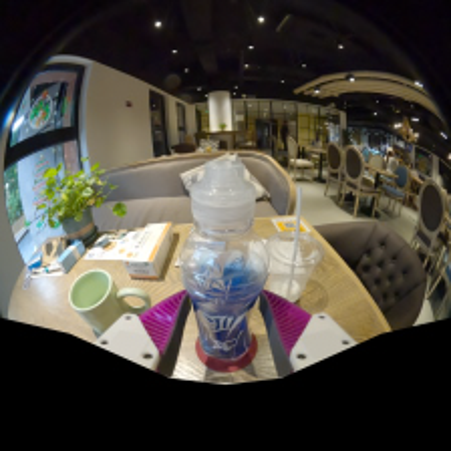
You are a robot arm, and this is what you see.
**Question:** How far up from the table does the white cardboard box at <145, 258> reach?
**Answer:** Its top is 0.052 m up.

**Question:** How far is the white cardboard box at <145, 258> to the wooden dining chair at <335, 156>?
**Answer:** Around 2.903 m, point to point.

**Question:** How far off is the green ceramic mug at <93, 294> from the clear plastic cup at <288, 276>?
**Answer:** roughly 0.354 m

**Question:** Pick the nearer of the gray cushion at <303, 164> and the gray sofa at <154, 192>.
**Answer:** The nearer one is the gray sofa.

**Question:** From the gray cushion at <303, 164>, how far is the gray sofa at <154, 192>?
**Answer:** roughly 3.146 m

